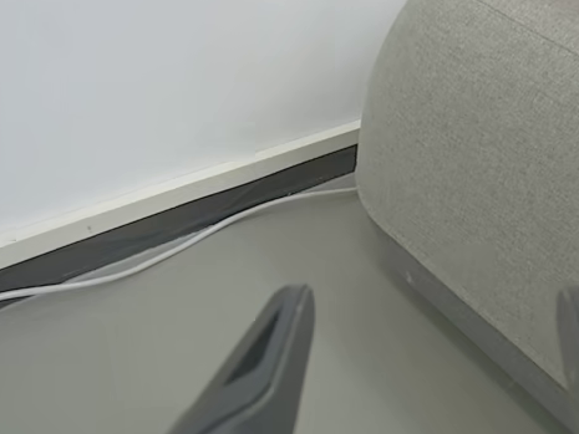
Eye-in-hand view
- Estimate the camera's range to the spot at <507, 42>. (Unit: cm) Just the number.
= 37.9
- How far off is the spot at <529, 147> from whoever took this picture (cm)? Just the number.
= 36.5
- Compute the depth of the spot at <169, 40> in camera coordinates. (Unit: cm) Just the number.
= 52.2
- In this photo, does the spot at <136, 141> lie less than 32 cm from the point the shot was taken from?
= no
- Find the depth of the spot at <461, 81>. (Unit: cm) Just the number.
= 40.2
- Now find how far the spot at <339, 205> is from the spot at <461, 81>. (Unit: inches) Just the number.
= 11.5
